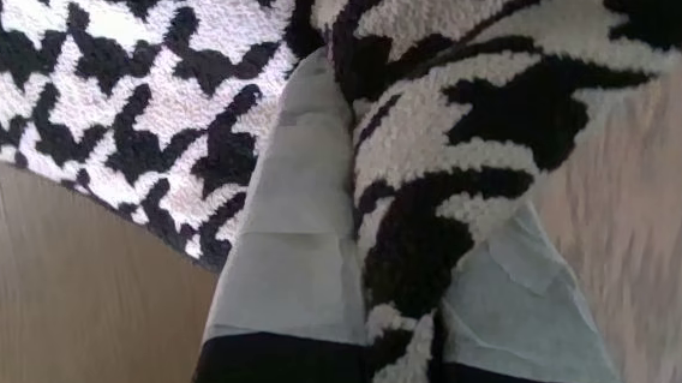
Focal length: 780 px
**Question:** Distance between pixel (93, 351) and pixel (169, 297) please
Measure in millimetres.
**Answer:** 90 mm

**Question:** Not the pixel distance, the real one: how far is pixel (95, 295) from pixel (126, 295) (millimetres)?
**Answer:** 26 mm

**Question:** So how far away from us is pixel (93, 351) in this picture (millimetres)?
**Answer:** 523 mm

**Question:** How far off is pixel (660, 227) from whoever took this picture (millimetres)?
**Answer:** 344 mm

